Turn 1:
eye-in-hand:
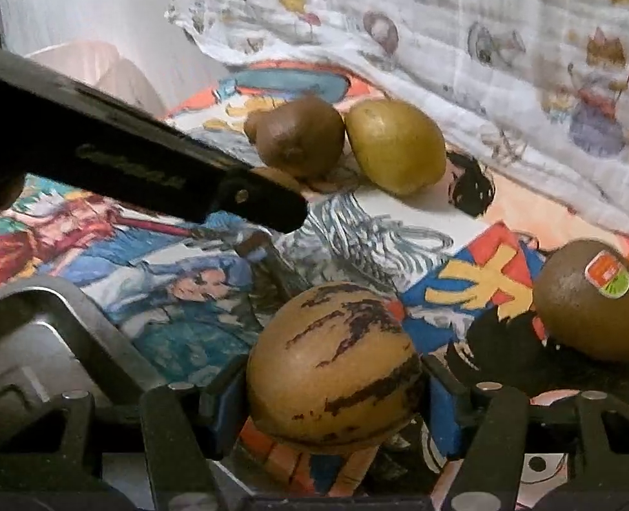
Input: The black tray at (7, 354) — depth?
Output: 7.8 in
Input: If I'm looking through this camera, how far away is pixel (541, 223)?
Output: 11.0 in
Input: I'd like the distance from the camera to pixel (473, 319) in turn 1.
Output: 8.6 in
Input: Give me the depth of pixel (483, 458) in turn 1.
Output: 2.7 in
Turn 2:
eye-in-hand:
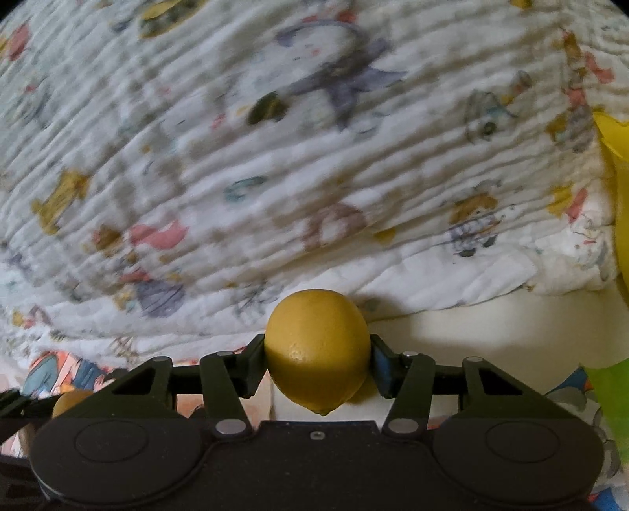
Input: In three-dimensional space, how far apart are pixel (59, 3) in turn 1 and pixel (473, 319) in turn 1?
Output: 57.2 in
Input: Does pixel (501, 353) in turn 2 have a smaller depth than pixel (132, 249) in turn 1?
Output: yes
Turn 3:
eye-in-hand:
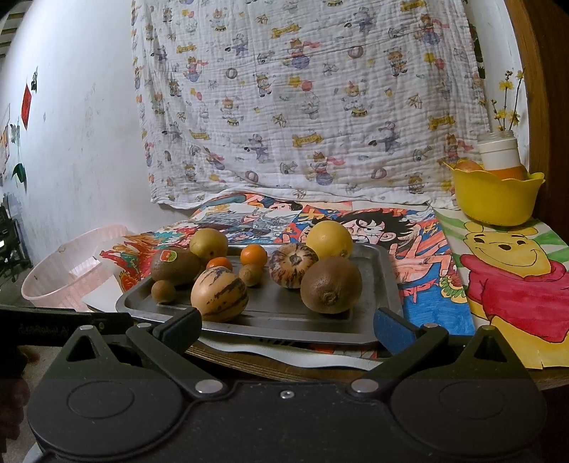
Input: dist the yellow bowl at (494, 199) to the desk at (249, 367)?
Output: 17.4 in
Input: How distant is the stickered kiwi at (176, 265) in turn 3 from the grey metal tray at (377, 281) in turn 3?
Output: 9.3 in
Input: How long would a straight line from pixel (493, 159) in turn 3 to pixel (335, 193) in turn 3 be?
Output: 14.3 in
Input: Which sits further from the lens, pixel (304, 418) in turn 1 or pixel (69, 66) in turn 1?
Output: pixel (69, 66) in turn 1
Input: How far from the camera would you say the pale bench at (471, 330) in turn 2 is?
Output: 6.0 in
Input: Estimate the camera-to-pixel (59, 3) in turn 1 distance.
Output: 44.6 in
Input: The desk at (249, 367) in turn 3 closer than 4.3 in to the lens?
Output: no
